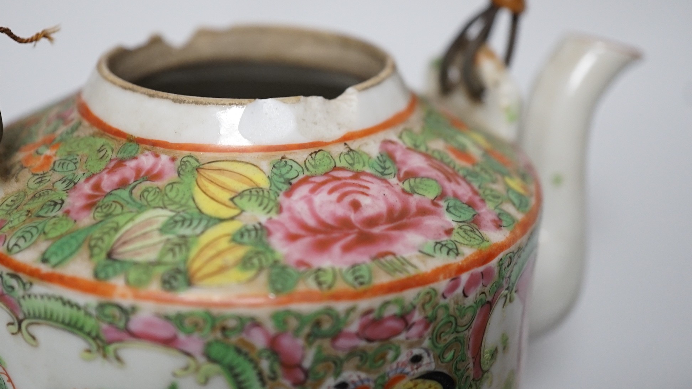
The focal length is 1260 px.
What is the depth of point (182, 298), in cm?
19.0
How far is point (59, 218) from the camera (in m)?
0.20
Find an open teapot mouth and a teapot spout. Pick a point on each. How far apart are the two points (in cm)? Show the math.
Open teapot mouth: pixel (247, 88), depth ≈ 26.1 cm
Teapot spout: pixel (564, 165), depth ≈ 26.6 cm
Gap in the image plane ≈ 6.9 cm
Depth gap = 26.6 − 26.1 = 0.5 cm
Straight-line distance = √(gap in the image plane² + depth gap²) = √(6.9² + 0.5²) = 6.9 cm
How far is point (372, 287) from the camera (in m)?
0.19
